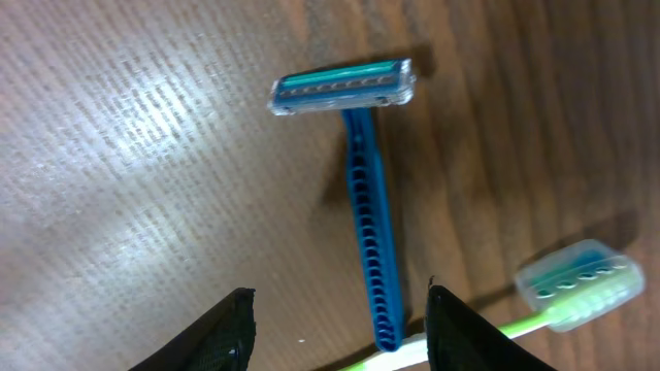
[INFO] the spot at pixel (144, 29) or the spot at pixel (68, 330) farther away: The spot at pixel (68, 330).
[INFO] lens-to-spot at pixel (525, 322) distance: 13.3 centimetres.
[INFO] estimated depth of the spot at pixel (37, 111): 11.5 centimetres.
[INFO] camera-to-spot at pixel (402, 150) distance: 12.3 centimetres.
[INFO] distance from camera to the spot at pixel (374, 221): 12.4 centimetres.
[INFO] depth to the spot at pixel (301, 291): 14.7 centimetres.
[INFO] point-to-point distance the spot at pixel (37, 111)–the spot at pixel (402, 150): 12.9 centimetres.
